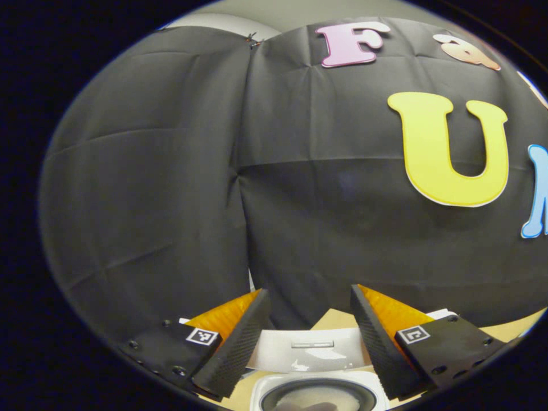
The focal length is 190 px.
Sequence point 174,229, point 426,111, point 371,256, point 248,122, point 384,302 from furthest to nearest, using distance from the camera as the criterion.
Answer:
point 248,122 → point 174,229 → point 371,256 → point 426,111 → point 384,302

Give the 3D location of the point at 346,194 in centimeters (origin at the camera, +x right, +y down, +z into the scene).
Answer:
(19.2, -3.4, 45.9)

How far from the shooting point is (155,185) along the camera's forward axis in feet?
1.55

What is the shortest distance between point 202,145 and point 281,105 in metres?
0.30

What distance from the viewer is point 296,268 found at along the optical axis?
2.026ft

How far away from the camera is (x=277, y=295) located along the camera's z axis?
0.72 meters

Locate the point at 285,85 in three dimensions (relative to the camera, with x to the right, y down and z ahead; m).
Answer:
(0.014, -0.471, 0.504)

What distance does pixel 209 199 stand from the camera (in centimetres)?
60.7

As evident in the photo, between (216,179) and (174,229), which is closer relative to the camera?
(174,229)

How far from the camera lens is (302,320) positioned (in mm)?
687

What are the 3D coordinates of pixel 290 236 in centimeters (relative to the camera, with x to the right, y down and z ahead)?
(5.3, 11.6, 60.2)

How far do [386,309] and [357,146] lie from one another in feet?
1.44

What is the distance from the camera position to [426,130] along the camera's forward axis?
0.927ft

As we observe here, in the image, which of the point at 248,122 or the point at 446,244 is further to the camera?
the point at 248,122

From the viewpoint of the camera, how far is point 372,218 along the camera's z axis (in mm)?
426

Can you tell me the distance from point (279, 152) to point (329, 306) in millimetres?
664

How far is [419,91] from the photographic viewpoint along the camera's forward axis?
0.26 m

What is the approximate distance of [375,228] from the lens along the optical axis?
424 mm

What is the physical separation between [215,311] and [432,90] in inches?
24.15

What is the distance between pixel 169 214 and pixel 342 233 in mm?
533

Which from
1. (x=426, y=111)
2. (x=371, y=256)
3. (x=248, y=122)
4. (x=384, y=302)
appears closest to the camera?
(x=384, y=302)

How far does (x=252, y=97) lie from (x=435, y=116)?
61.9cm

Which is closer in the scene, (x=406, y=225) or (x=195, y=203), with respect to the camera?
(x=406, y=225)
